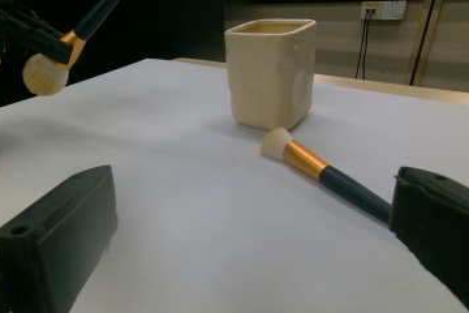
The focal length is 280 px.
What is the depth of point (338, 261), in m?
0.182
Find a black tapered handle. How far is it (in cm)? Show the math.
Position in the image: (340, 184)
Endpoints: (351, 203), (362, 185)
Apparent size = sqrt((362 - 351)^2 + (203 - 185)^2) = 21 px
Real size: about 1.6 cm
Depth = focal length * real size / apparent size = 280 * 1.6 / 21 = 21.3 cm
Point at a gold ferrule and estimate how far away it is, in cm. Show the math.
Position in the image: (298, 157)
Endpoints: (297, 169), (309, 151)
Apparent size = sqrt((309 - 297)^2 + (169 - 151)^2) = 22 px
Real size: about 1.9 cm
Depth = focal length * real size / apparent size = 280 * 1.9 / 22 = 24.2 cm
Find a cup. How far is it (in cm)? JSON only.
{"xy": [270, 44], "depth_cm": 26.9}
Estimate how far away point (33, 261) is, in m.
0.054
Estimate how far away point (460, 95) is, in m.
0.410
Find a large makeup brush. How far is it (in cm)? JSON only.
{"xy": [44, 72], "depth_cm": 32.5}
